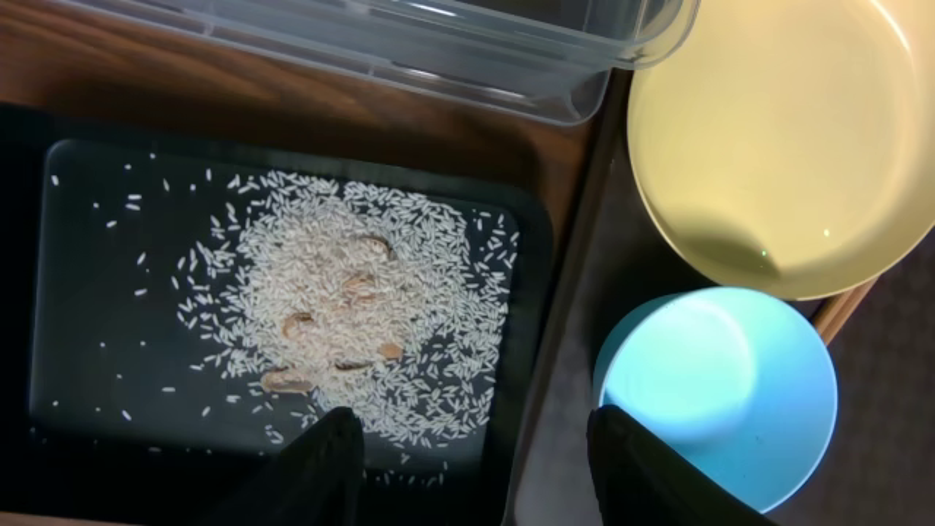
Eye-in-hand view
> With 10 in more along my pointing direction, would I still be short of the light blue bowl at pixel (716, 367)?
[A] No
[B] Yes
A
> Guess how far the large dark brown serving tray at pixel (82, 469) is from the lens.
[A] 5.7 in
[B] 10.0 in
B
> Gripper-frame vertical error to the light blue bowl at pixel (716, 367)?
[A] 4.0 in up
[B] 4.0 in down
B
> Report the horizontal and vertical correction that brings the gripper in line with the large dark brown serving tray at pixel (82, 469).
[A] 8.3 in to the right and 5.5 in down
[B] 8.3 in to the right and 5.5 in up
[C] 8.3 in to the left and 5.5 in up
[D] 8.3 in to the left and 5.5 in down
D
